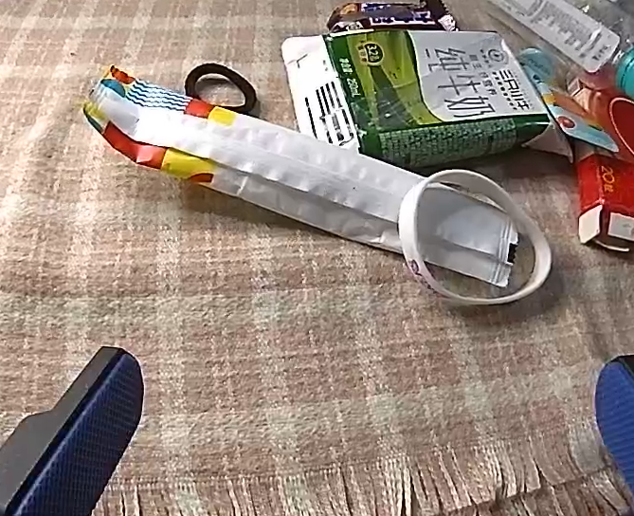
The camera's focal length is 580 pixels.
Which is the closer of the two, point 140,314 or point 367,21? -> Point 140,314.
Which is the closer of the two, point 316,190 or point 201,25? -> Point 316,190.
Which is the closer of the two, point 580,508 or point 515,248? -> Point 580,508.
